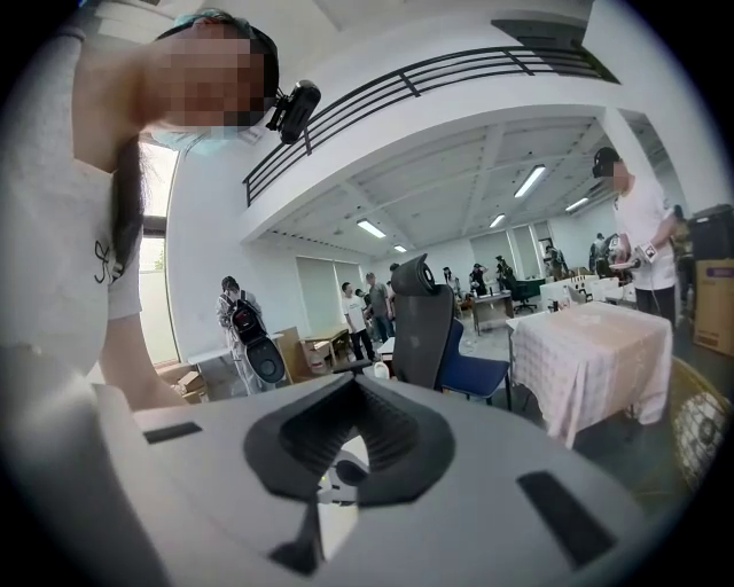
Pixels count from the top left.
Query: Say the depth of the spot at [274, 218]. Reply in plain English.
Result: Its depth is about 2.20 metres.
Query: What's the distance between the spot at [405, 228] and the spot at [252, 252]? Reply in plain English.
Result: Close to 3.62 metres.
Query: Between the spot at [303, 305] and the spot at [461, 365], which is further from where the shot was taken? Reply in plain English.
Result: Farther: the spot at [303, 305]
